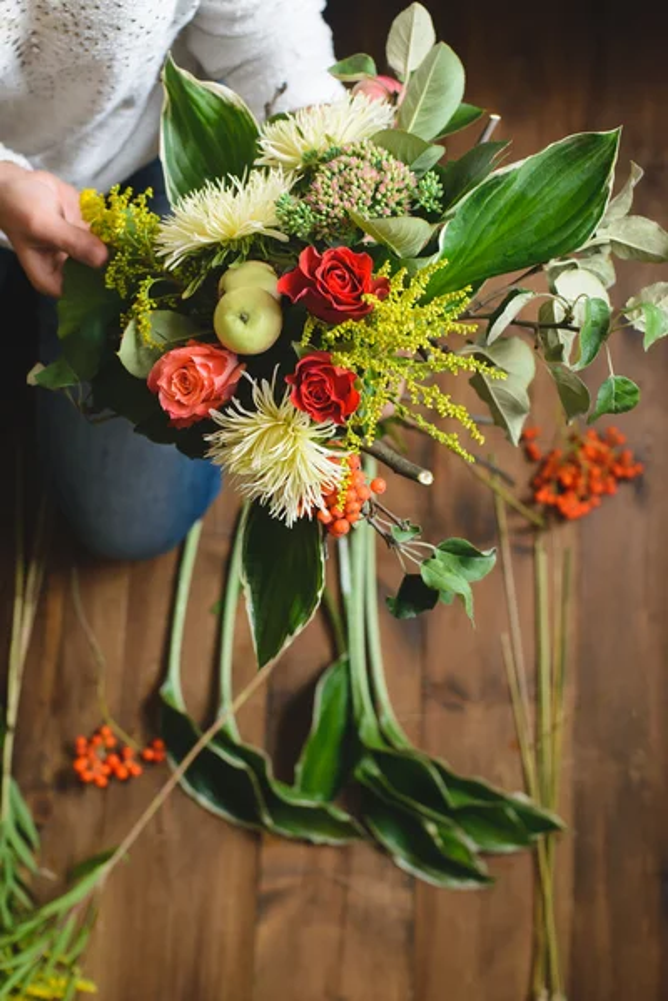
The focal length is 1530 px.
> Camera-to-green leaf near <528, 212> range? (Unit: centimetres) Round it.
115 centimetres
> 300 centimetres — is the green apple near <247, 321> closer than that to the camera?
yep
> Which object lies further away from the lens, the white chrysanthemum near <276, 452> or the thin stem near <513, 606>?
the thin stem
